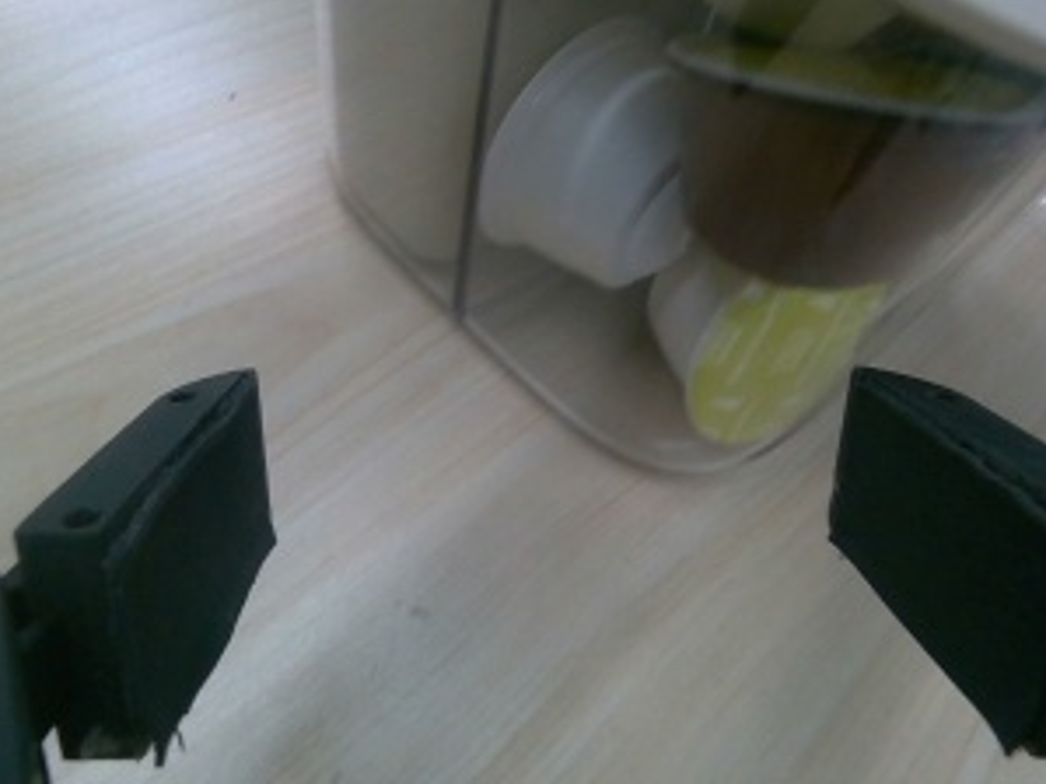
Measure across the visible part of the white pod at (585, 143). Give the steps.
Physical size ≈ 4.6 cm
Edges: (585, 33), (585, 278)
Size in the image = 278 - 33 = 245 px
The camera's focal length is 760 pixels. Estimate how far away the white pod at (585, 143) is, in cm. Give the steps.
Distance = focal length * physical size / size in the image = 760 * 4.6 / 245 = 14.3 cm
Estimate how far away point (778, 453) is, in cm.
18.0
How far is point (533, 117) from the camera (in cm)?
13.8
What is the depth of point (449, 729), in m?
0.136
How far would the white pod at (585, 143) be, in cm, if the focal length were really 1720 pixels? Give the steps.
Distance = focal length * physical size / size in the image = 1720 * 4.6 / 245 = 32.3 cm
